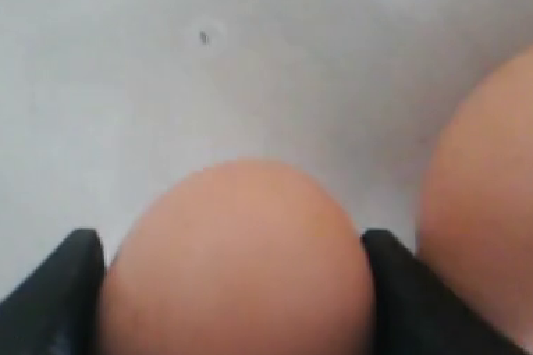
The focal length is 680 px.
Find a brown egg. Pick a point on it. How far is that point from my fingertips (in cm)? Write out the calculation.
Where the fingertips would meet: pixel (231, 278), depth ≈ 12.0 cm
Brown egg: pixel (234, 312), depth ≈ 8.5 cm
Forward = object depth - fingertip depth = 8.5 - 12.0 = -3.5 cm
Right of the fingertips ≈ 0.1 cm
Down from the fingertips ≈ -0.5 cm
Straight-line distance = √(forward² + right² + down²) = √((-3.5)² + 0.1² + (-0.5)²) = 3.5 cm
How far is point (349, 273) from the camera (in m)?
0.092
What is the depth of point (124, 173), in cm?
14.6
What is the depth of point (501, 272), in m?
0.100
